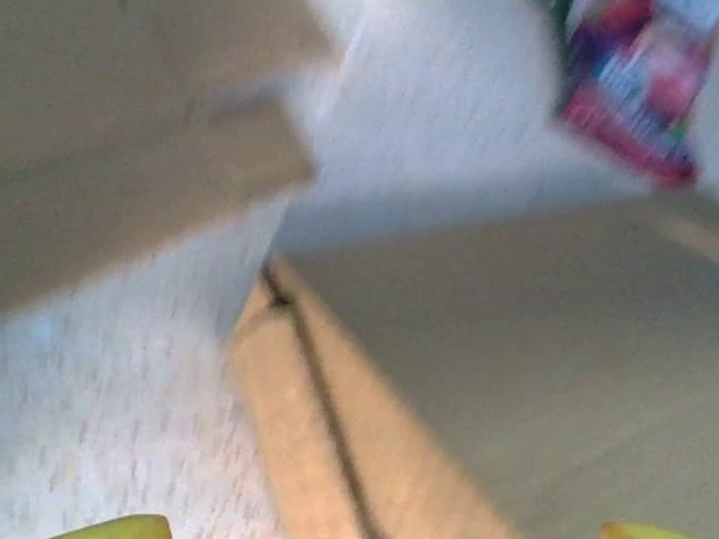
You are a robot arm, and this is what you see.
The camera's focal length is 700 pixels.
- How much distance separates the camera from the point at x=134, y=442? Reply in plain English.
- The depth of the point at x=134, y=442 is 23.4 centimeters.
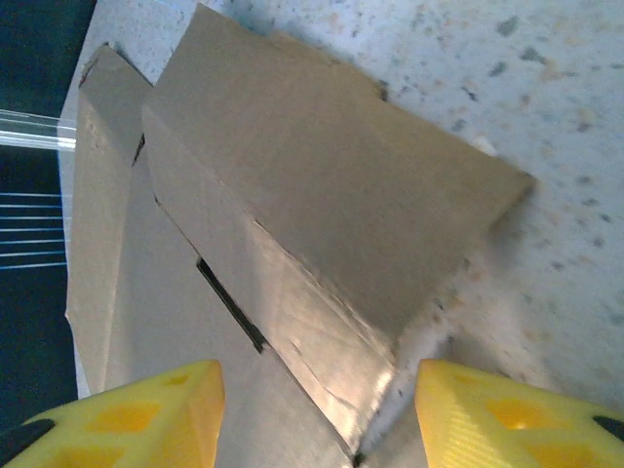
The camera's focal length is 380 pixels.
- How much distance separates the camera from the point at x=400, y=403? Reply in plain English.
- The depth of the point at x=400, y=403 is 11.0 centimeters.
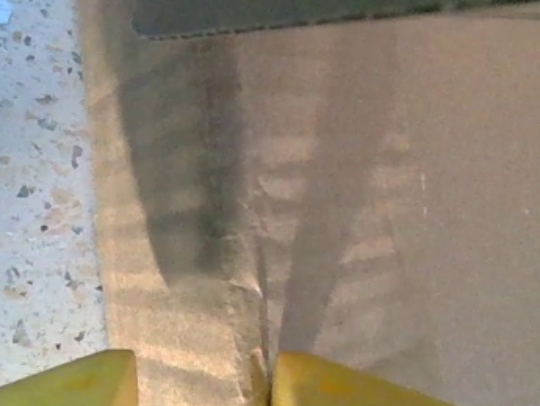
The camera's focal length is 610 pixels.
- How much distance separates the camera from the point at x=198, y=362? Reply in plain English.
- The depth of the point at x=198, y=362 is 10.8 centimeters.
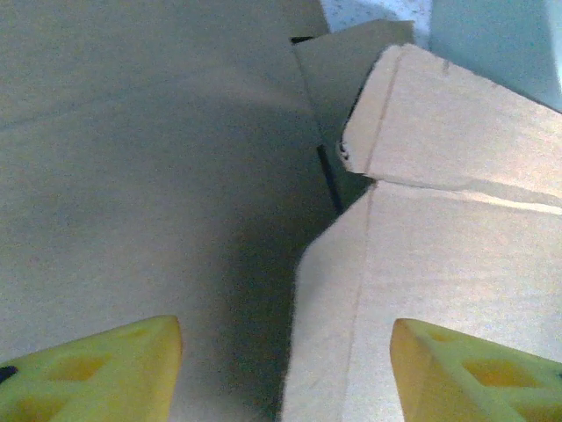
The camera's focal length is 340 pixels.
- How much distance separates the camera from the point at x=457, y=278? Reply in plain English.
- The depth of the point at x=457, y=278 is 17.2 centimeters.
